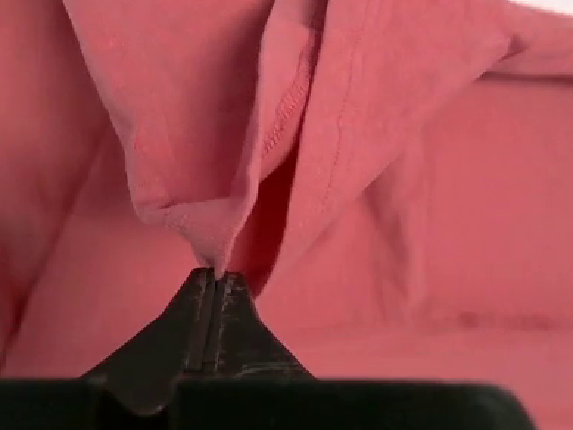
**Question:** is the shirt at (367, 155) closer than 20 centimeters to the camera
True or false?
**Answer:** false

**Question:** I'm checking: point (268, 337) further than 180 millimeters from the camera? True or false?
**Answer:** false

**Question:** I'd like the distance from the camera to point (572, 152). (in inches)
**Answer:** Point (572, 152) sits about 14.0 inches away.

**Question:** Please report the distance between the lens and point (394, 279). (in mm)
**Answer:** Around 315 millimeters.

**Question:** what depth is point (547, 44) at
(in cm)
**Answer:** Roughly 30.3 centimeters.

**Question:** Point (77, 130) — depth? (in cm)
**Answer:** Looks like 24.5 centimeters.

